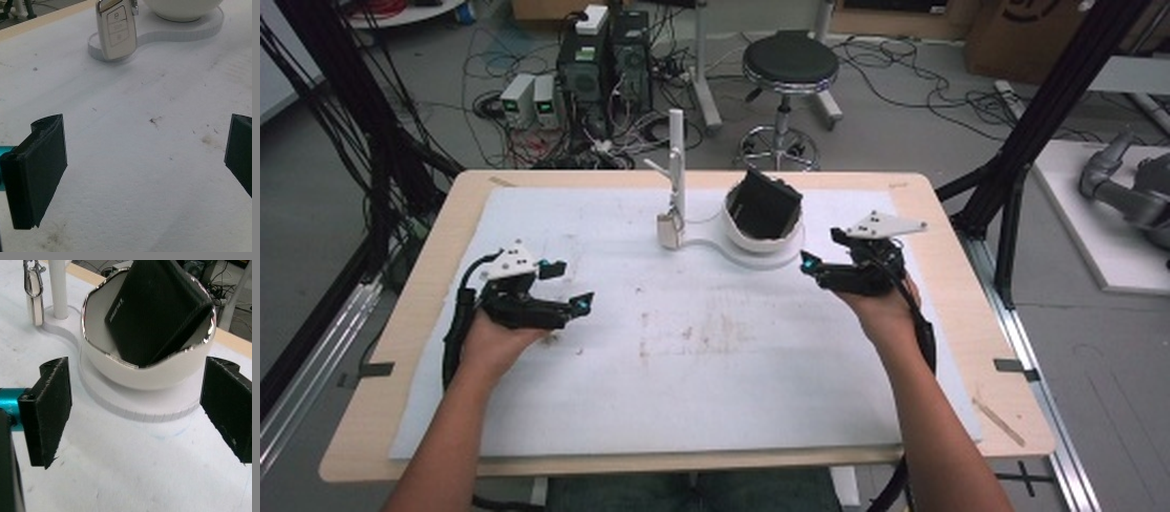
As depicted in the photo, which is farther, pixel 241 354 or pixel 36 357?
pixel 241 354

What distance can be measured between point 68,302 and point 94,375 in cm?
18.0

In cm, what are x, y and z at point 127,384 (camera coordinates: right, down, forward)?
(0.1, -0.2, 22.0)

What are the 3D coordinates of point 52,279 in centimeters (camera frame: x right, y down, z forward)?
(-9.3, -13.6, 28.6)

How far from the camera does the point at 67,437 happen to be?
22.1 cm

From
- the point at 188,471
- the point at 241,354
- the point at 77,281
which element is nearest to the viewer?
the point at 188,471

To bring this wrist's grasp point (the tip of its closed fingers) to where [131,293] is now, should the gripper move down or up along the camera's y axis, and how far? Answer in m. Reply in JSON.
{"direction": "up", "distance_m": 0.100}

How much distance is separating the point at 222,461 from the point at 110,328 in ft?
0.607

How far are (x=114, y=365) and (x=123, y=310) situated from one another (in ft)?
0.246

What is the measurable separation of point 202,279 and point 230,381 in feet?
5.538

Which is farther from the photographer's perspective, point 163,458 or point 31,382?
point 31,382

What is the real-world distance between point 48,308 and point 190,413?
24.8 centimetres

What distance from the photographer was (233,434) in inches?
3.57

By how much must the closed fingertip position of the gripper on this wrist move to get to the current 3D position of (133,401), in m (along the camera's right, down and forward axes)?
(0.003, 0.010, 0.130)

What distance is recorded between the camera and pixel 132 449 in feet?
0.732

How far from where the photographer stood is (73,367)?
0.279 meters

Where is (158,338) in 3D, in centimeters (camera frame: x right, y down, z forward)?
(2.9, -4.2, 20.4)

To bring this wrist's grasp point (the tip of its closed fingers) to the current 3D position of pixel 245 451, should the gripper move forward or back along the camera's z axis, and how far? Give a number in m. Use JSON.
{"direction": "back", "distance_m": 0.029}

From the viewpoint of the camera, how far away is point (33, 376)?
261 millimetres

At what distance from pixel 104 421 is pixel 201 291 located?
149 millimetres

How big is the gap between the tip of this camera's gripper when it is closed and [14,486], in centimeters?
7.2

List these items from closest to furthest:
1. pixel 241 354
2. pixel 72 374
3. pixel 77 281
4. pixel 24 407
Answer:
pixel 24 407 < pixel 72 374 < pixel 241 354 < pixel 77 281

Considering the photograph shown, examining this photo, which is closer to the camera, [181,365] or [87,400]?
[181,365]

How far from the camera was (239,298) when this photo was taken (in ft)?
6.325

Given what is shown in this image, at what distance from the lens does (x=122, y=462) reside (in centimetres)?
21.3

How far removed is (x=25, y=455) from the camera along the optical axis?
0.201m

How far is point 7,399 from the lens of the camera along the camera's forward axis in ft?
0.271
